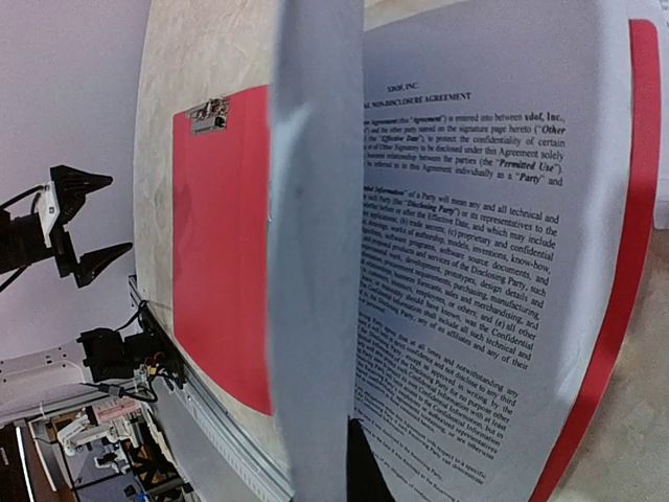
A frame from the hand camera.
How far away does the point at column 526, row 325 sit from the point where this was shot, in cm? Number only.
12.2
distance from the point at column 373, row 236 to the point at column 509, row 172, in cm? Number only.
7.6
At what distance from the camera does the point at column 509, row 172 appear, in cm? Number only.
12.1
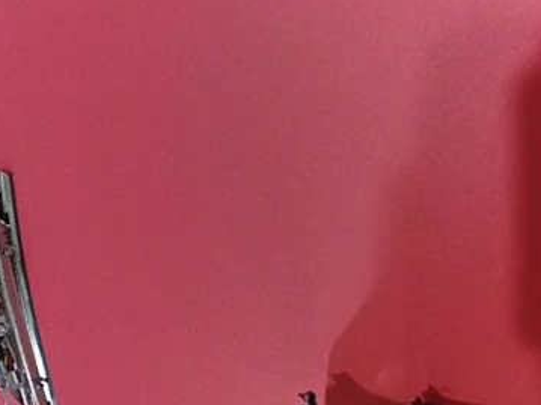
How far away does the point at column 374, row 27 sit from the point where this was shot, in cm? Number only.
8.4
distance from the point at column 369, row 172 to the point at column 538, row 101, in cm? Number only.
3.2
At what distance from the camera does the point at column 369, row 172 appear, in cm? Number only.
9.0
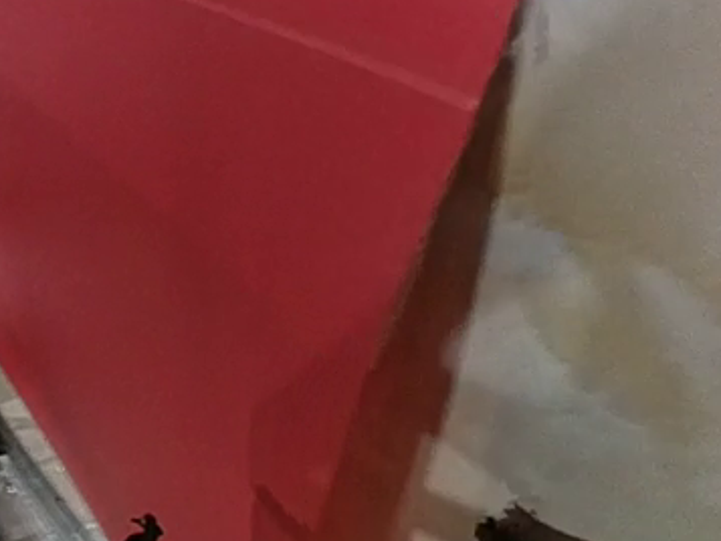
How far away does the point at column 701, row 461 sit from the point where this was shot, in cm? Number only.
7.2
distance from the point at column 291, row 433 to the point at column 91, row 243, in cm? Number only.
8.4
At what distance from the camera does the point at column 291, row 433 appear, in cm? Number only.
13.2
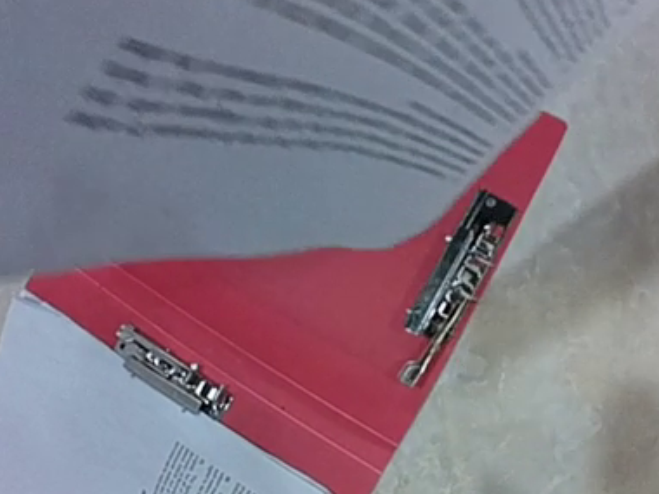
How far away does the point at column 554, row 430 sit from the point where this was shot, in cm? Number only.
32.3
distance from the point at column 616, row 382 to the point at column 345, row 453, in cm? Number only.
17.3
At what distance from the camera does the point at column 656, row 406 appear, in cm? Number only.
30.8
